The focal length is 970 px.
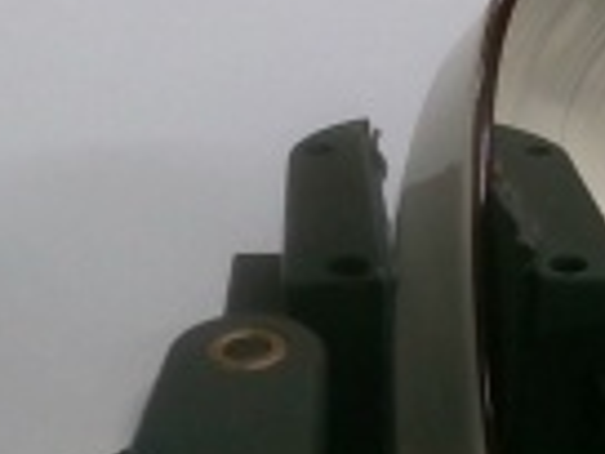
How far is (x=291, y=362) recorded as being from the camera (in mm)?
75

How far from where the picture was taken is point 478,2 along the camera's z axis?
0.56 m

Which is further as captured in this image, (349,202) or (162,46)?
(162,46)

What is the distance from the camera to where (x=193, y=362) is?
2.99 inches

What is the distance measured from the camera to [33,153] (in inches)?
12.00

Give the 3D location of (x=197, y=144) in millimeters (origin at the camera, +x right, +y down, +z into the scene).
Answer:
(-36, -29, 346)

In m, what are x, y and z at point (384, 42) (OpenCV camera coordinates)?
(0.041, -0.090, 0.468)

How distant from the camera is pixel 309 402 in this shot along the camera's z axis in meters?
0.07

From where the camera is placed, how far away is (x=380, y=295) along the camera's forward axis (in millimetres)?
85

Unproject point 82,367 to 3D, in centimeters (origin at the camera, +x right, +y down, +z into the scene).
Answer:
(-5.8, 3.7, 26.0)

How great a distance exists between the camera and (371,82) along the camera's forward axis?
436mm

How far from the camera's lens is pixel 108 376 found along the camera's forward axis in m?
0.26

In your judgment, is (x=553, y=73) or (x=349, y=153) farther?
(x=553, y=73)

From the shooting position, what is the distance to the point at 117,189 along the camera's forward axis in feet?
1.02

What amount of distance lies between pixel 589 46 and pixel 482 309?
107 mm

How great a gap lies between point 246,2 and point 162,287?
179 mm

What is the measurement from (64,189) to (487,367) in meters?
0.23

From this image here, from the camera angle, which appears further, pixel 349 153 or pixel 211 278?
pixel 211 278

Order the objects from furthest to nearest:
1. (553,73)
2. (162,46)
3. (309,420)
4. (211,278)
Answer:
1. (162,46)
2. (211,278)
3. (553,73)
4. (309,420)

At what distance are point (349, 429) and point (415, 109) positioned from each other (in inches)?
14.32

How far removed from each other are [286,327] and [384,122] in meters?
0.34

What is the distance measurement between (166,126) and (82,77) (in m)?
0.03

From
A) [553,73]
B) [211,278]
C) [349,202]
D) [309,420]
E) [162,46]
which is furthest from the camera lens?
[162,46]
